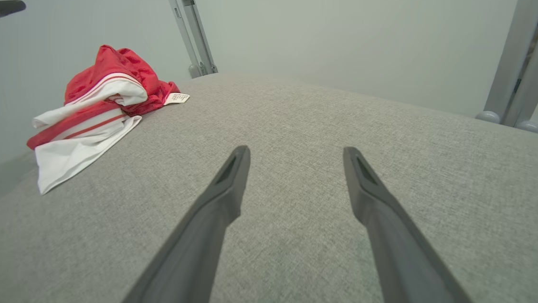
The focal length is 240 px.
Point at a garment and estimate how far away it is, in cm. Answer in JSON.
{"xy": [93, 105], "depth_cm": 27.0}
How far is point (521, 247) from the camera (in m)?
0.112
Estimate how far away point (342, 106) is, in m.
0.270
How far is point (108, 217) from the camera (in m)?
0.175
